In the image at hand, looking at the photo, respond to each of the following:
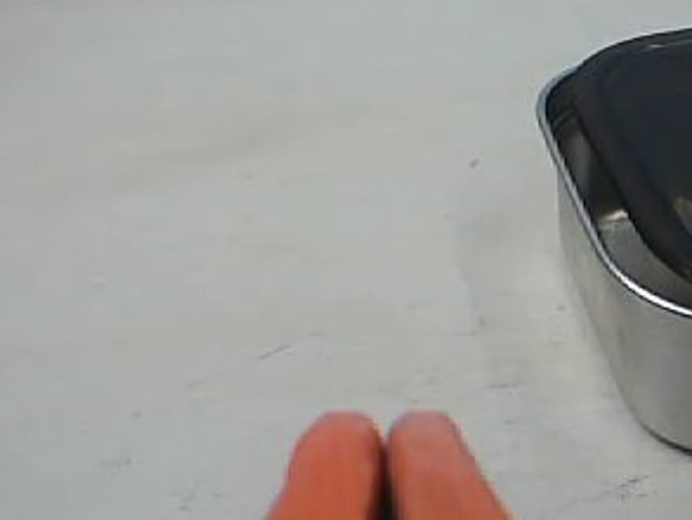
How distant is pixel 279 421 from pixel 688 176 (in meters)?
0.146

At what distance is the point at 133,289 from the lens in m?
0.428

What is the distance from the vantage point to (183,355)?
397 millimetres

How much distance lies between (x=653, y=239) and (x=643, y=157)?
4.4 cm

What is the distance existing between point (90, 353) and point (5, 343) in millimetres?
32

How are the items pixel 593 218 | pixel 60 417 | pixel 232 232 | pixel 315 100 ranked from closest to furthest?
pixel 593 218 < pixel 60 417 < pixel 232 232 < pixel 315 100

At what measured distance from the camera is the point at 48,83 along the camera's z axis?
0.558 m

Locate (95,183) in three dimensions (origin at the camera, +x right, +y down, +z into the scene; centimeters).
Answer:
(-10.4, -3.2, 48.6)

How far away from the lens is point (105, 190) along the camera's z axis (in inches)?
18.97

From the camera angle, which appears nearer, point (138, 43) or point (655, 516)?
point (655, 516)

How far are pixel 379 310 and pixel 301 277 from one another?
3.5 centimetres

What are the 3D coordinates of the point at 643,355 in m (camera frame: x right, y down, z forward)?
(0.084, 0.027, 0.328)

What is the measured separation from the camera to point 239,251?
0.442 meters

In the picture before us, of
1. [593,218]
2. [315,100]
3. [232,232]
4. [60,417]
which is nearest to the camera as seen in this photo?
[593,218]

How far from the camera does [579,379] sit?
0.376 metres

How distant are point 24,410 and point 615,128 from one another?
0.209 meters

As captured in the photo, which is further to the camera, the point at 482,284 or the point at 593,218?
the point at 482,284

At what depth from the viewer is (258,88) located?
0.546 meters

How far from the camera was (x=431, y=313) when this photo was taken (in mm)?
407

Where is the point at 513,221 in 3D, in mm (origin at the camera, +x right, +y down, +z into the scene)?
(65, -15, 448)

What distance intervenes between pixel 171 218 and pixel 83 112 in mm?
103

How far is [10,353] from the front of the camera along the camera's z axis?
1.322 feet

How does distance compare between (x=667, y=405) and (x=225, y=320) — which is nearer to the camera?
(x=667, y=405)
